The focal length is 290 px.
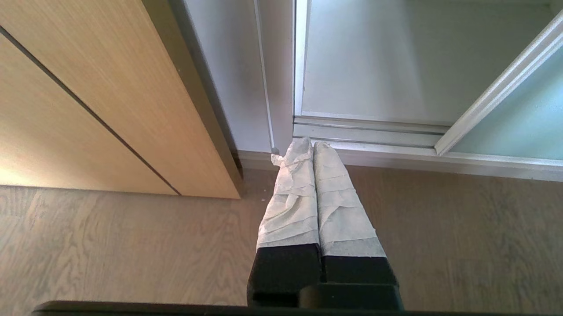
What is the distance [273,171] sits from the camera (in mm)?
746

